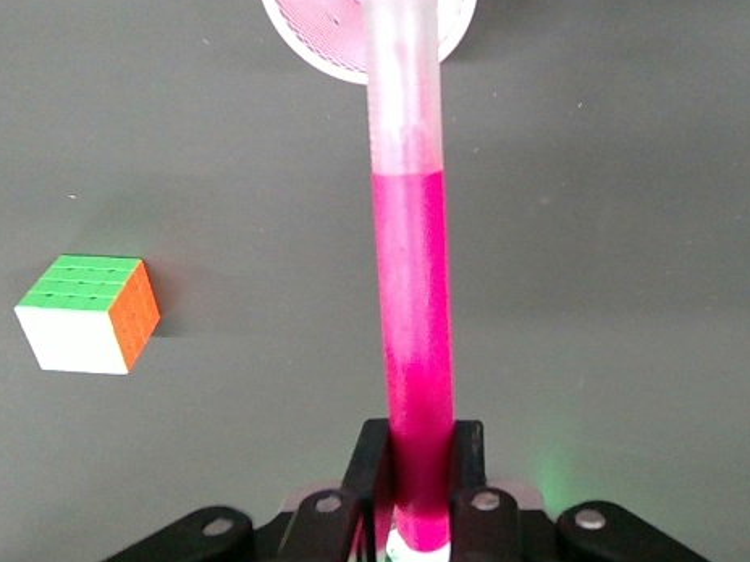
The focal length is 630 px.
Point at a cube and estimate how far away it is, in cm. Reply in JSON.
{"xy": [88, 317], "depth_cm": 41.5}
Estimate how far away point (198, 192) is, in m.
0.427
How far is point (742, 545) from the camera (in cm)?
68.2
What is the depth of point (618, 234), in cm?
44.6
